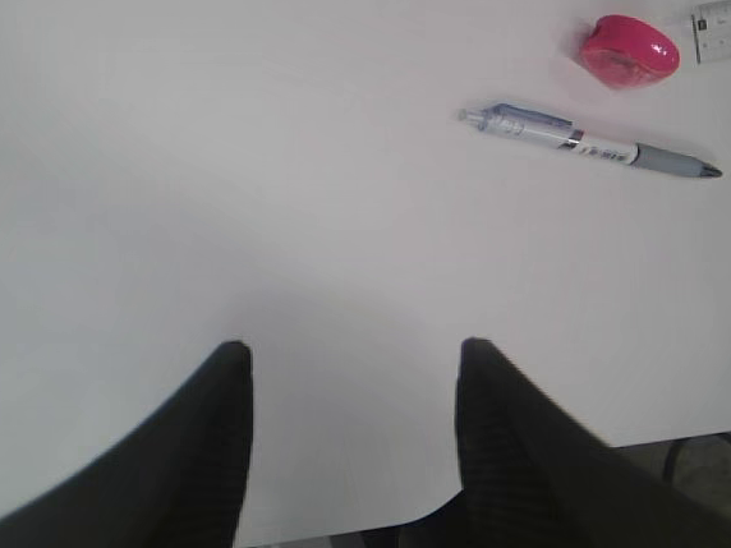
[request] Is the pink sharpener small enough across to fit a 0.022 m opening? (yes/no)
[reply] no
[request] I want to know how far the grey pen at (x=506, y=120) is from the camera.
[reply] Maybe 0.305 m.
